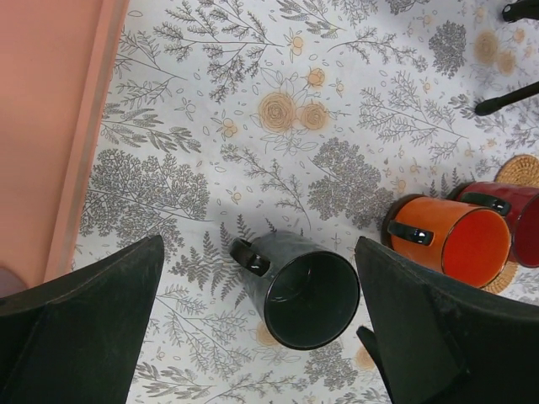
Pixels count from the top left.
Prompt: How far left or right of the fingertips is the pink tray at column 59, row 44 (metres)?
Response: Left: 0.155 m

Prompt: how much to nudge the hand left or right for the orange cup at column 461, row 240
[metres]
Response: Right: 0.230 m

Prompt: Would the gripper still be short of the pink tray after advancing 0.3 m in the direction it points?
Response: No

Prompt: At what distance from the camera does the red cup at column 515, row 202 appear (metres)?
Response: About 0.343 m

Prompt: In this wrist-cam shot, is the red cup at column 515, row 202 on the left or the right side of the fingers?
Response: Right

